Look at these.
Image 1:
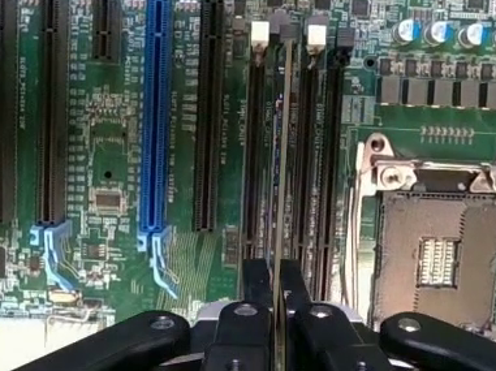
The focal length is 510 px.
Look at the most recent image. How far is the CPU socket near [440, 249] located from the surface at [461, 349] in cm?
11.7
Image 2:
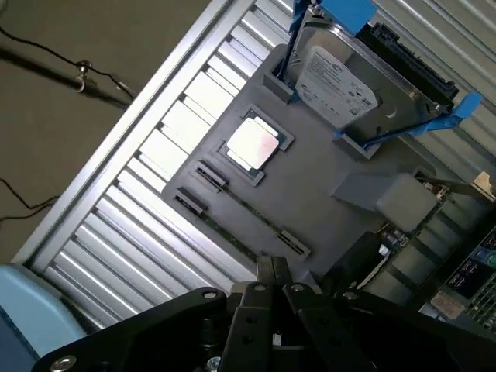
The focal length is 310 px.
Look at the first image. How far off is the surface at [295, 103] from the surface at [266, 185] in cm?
3.4
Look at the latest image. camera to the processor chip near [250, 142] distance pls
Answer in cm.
30.8
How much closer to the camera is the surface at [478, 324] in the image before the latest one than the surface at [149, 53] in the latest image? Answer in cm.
91.7
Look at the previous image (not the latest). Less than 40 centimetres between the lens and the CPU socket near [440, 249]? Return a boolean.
true
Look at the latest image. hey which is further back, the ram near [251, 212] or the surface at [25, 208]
surface at [25, 208]
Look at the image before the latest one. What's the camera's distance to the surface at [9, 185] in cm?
20.0
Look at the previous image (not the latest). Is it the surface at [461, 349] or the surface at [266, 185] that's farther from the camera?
surface at [266, 185]
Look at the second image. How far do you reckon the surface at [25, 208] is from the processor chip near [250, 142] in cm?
127.1
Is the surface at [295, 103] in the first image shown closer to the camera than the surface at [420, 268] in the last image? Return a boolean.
true
